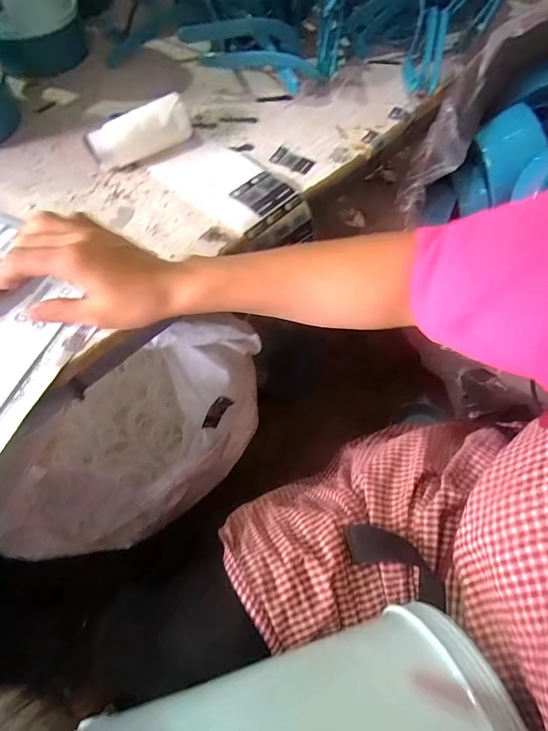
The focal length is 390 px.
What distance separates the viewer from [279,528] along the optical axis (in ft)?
1.267

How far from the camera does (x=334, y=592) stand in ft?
1.116

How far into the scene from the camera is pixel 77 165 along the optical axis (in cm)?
49.2

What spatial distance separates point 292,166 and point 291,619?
1.668 ft

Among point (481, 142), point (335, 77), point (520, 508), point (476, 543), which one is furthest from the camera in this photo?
point (481, 142)

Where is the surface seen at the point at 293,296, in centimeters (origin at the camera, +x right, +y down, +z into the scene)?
(1.7, -5.9, 33.9)

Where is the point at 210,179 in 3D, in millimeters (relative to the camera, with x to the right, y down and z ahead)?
(-79, -231, 488)

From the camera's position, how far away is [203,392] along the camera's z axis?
2.020ft

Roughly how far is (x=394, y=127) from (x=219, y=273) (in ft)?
1.403

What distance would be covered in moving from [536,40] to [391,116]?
0.779 feet

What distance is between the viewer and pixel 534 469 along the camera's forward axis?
24.7 cm

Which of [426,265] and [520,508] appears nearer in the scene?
[520,508]

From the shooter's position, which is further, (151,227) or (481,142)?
(481,142)

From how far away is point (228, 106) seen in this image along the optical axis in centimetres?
56.5

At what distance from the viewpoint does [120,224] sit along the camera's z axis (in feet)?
1.492

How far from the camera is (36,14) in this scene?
520 mm

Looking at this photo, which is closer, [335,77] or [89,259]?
[89,259]

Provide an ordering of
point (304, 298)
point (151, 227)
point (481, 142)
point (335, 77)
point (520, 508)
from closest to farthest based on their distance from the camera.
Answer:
point (520, 508) → point (304, 298) → point (151, 227) → point (335, 77) → point (481, 142)

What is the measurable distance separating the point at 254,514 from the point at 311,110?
22.17 inches

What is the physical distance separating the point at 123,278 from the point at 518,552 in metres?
0.325

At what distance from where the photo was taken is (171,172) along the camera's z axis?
1.617ft

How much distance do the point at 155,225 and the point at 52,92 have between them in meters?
0.305

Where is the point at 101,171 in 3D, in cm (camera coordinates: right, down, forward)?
(-21.2, -23.9, 48.6)
